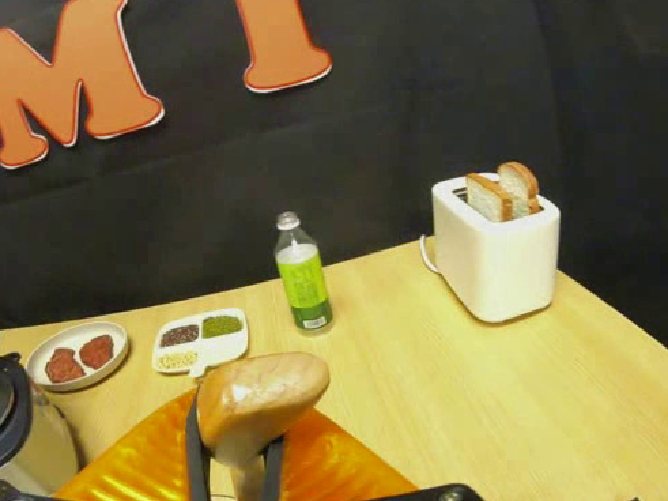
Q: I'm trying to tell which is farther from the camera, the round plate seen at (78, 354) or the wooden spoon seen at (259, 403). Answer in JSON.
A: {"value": "round plate"}
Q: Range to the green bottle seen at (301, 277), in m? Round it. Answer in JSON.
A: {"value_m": 0.60}
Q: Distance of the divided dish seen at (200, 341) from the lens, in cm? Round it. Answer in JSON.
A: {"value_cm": 66}
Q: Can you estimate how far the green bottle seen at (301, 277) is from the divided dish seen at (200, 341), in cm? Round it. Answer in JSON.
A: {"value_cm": 22}
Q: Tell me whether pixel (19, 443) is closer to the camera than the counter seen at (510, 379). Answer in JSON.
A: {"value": true}
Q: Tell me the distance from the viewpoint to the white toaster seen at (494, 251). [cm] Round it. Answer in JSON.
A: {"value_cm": 50}
